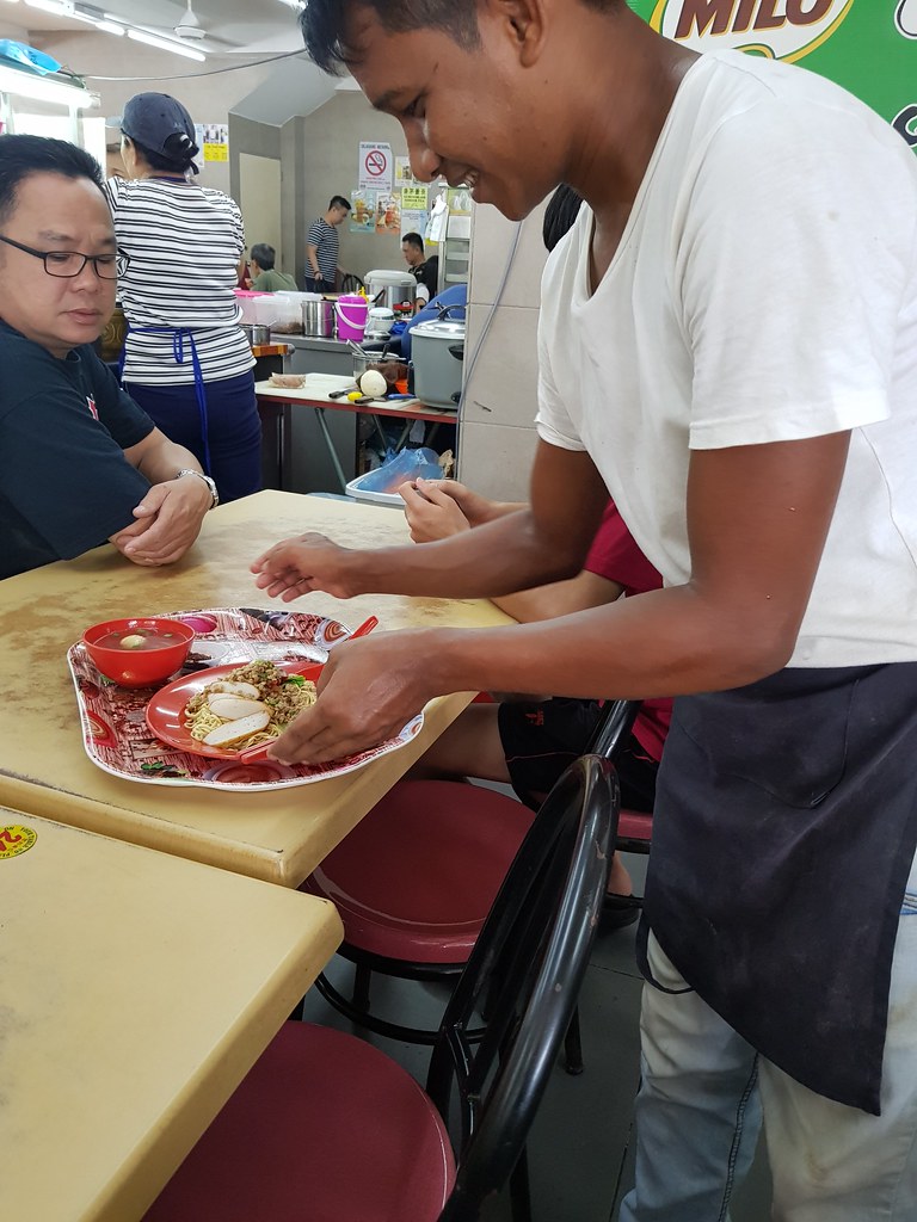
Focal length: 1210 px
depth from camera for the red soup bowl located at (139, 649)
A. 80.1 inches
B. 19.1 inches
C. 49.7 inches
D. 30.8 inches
C.
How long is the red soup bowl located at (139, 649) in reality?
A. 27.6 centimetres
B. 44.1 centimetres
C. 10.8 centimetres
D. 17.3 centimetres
C.
